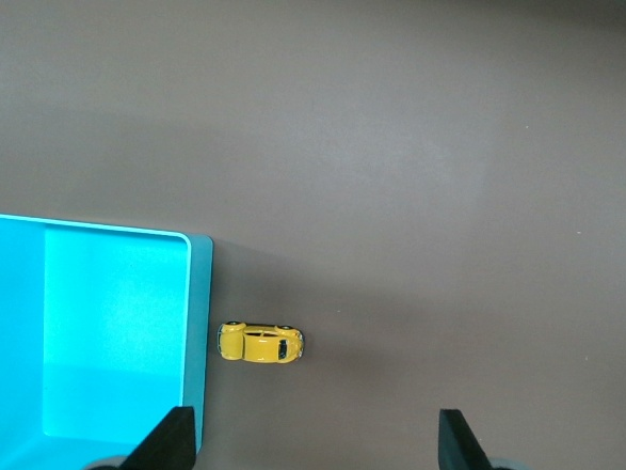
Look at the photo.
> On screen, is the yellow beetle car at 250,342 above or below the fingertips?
above
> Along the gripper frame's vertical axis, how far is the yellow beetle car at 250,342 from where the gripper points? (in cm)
down: 7.2
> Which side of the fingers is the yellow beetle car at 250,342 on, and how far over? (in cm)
left: 11.0
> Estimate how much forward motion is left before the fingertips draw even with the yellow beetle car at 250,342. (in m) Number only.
0.354
